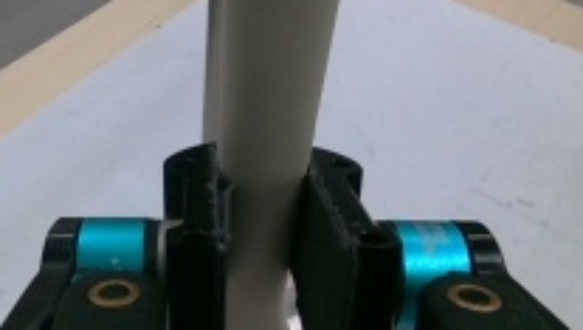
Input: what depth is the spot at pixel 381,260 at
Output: 0.078 meters
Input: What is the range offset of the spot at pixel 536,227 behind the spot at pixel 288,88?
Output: 0.313 meters
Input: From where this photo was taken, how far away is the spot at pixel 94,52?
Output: 0.466 meters
